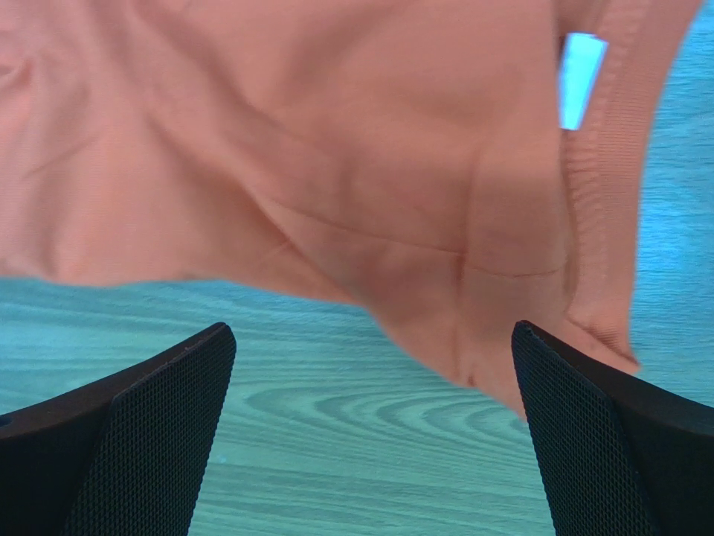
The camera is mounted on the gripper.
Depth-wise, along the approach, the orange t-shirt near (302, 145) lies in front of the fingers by 71 millimetres.
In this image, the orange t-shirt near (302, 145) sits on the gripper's left.
